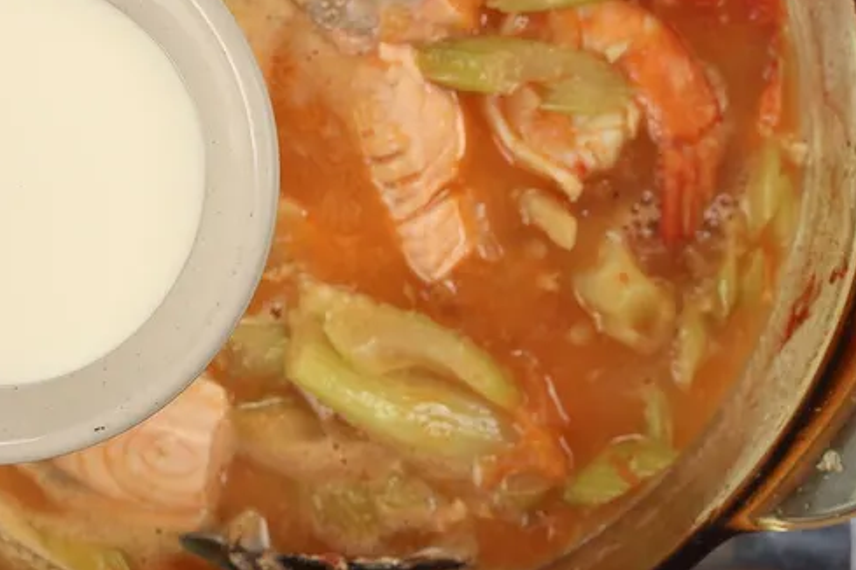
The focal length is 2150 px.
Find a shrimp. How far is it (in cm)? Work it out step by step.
Location: (660, 102)
Edge pixels: (610, 0), (708, 205)
Size in the image = sqrt((708 - 610)^2 + (205 - 0)^2) = 227 px
Actual size: about 4.7 cm
Depth = focal length * actual size / size in the image = 2150 * 4.7 / 227 = 44.5 cm
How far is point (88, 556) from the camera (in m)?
0.460
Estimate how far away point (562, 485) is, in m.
0.449
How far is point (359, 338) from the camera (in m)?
0.447
